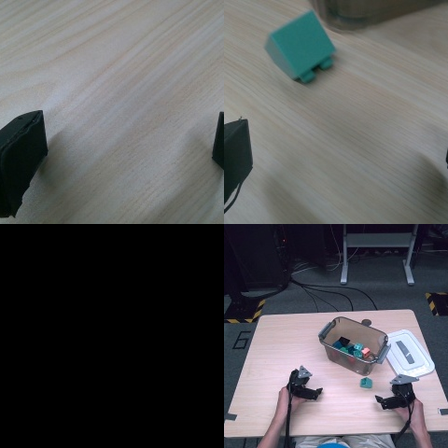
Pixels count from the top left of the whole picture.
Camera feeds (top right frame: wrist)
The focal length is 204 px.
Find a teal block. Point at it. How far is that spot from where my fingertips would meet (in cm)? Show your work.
Where the fingertips would meet: pixel (347, 123), depth ≈ 11.2 cm
Teal block: pixel (300, 44), depth ≈ 12.3 cm
Ahead = object depth - fingertip depth = 12.3 - 11.2 = 1.1 cm
Right of the fingertips ≈ -2.7 cm
Down from the fingertips ≈ -4.7 cm
Total distance = √(ahead² + right² + down²) = √(1.1² + (-2.7)² + (-4.7)²) = 5.5 cm
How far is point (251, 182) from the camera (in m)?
0.105
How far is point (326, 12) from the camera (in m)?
0.169
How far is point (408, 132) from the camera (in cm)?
11.3
